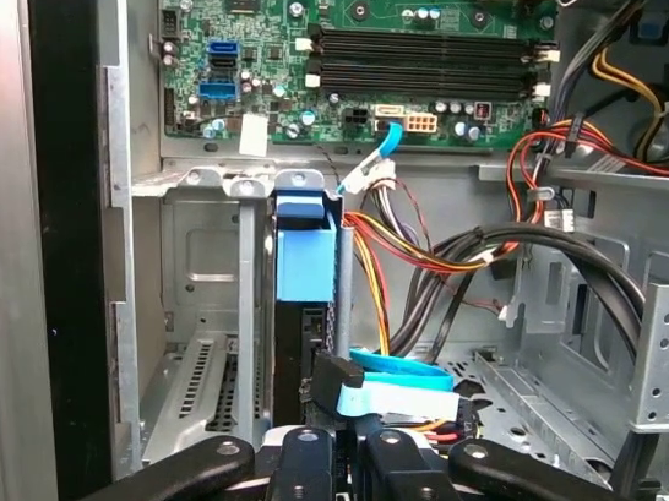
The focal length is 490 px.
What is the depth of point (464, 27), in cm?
30.1
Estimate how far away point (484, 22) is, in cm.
30.1
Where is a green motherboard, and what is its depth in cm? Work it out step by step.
Pixel: (327, 32)
Edge pixels: (162, 37), (551, 37)
Size in pixels = 551 - 162 = 389 px
Actual size ≈ 24.1 cm
Depth = focal length * actual size / size in pixels = 490 * 24.1 / 389 = 30.4 cm
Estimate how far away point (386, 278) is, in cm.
34.0
